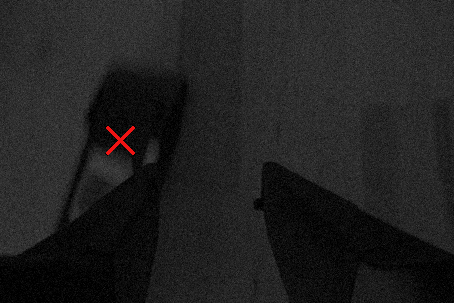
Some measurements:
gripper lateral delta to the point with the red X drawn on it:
Left by 3.6 cm.
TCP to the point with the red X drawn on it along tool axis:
4.3 cm.
